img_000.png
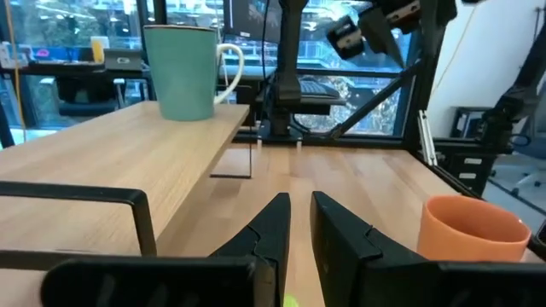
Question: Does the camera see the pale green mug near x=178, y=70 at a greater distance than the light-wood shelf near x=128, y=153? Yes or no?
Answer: Yes

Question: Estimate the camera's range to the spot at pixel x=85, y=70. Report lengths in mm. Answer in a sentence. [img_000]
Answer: Seen from the camera, the spot at pixel x=85, y=70 lies at a depth of 1795 mm.

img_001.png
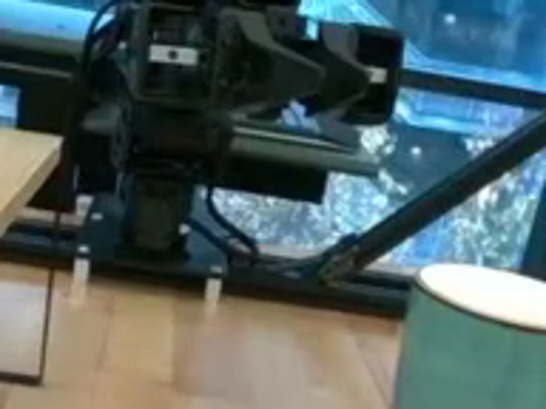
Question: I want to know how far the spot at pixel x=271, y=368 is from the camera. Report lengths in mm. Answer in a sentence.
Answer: Measured from the camera, the spot at pixel x=271, y=368 is 638 mm away.

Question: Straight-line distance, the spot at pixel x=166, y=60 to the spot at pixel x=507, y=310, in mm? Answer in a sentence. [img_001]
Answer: The spot at pixel x=166, y=60 and the spot at pixel x=507, y=310 sit about 260 mm from each other.

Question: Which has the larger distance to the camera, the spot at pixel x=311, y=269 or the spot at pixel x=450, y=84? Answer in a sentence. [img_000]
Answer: Between the spot at pixel x=311, y=269 and the spot at pixel x=450, y=84, the object deeper in the scene is the spot at pixel x=450, y=84.

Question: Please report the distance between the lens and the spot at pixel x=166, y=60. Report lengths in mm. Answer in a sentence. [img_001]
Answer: As far as I can tell, the spot at pixel x=166, y=60 is 565 mm from the camera.

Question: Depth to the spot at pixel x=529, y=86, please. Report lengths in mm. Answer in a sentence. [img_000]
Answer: The depth at the spot at pixel x=529, y=86 is 686 mm.

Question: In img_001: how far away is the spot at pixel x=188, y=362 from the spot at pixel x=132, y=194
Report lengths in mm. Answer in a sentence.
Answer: The 3D distance between the spot at pixel x=132, y=194 and the spot at pixel x=188, y=362 comes to 184 mm.

